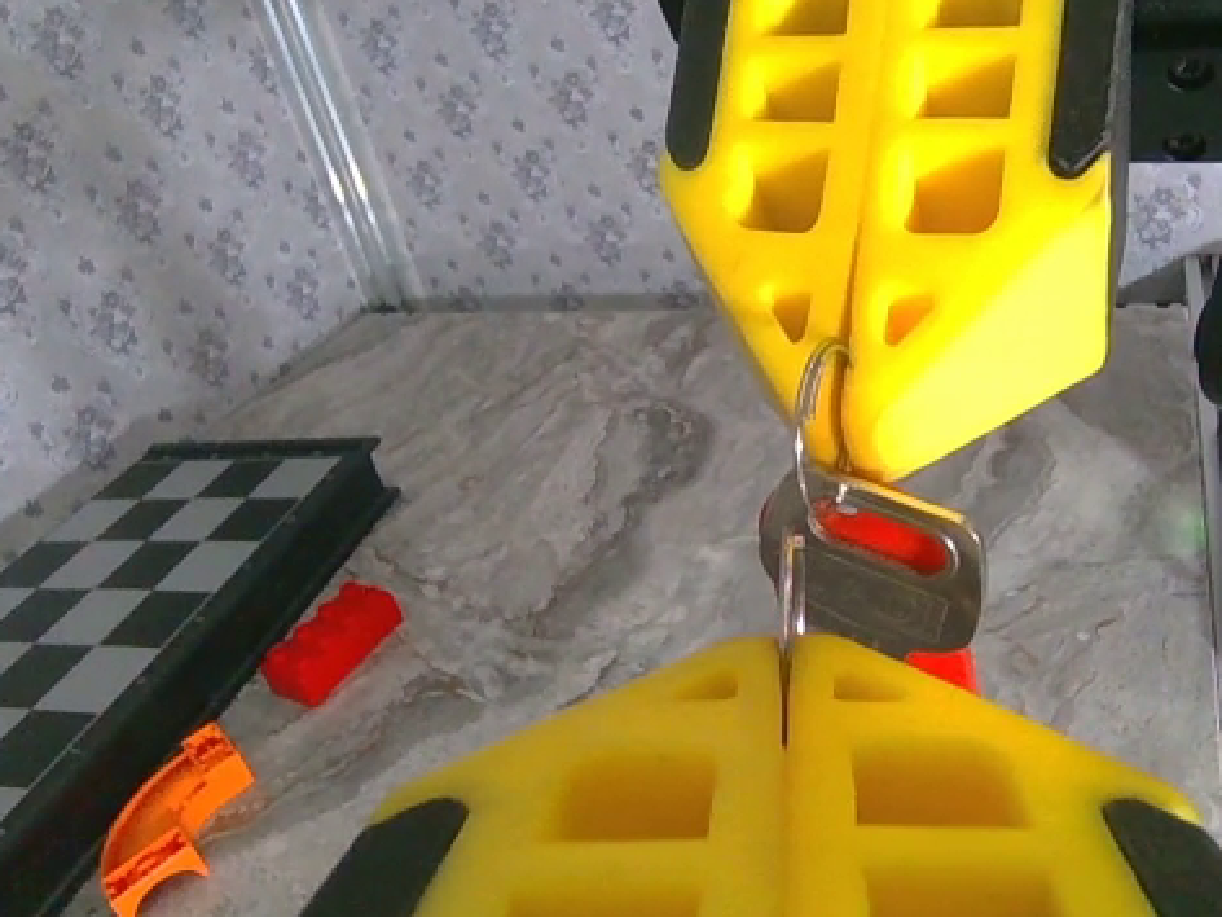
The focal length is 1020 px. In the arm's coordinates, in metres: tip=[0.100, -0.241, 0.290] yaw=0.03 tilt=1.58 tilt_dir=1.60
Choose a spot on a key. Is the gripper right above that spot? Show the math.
Key: pixel (894, 607)
Spot straight below the gripper: below the image
Error right in the image ≈ 0.011 m
Error up in the image ≈ 0.016 m
Image right, in the arm's axes = (cos(yaw), sin(yaw)) = (cos(0.03), sin(0.03)) = (1.000, 0.030)
Image up, in the arm's axes = (-sin(yaw), cos(yaw)) = (-0.030, 1.000)
Move = error right × image right + error up × image up = 0.011 × (1.000, 0.030) + 0.016 × (-0.030, 1.000) = (0.011, 0.016) m
Goal = tip + move = (0.100, -0.241) + (0.011, 0.016) = (0.111, -0.225) m
Length of the move = √(0.011² + 0.016²) = 0.019 m
Lined up (within 0.02 m)? 0.019 < 0.02, so yes
